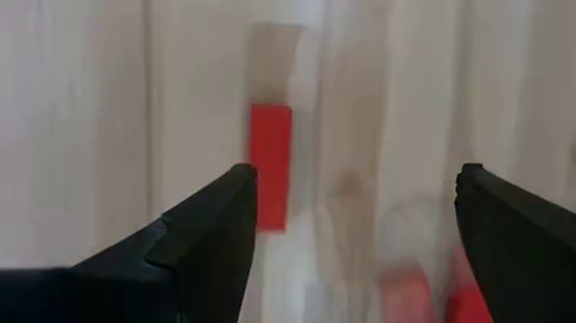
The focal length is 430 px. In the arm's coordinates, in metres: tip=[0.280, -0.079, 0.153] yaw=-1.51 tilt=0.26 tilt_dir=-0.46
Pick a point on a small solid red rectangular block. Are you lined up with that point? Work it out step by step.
Small solid red rectangular block: at (269, 116)
Going straight down, the gripper lands at: (302, 107)
Error right in the image ≈ -0.020 m
Error up in the image ≈ -0.004 m
Image right, in the arm's axes = (cos(yaw), sin(yaw)) = (cos(-1.51), sin(-1.51)) = (0.061, -0.998)
Image up, in the arm's axes = (-sin(yaw), cos(yaw)) = (0.998, 0.061)
Move = error right × image right + error up × image up = -0.020 × (0.061, -0.998) + (-0.004) × (0.998, 0.061) = (-0.005, 0.020) m
New position = tip + move = (0.280, -0.079) + (-0.005, 0.020) = (0.275, -0.059) m
Length of the move = √((-0.005)² + 0.020²) = 0.021 m
Lined up (within 0.02 m)? 0.021 ≥ 0.02, so no
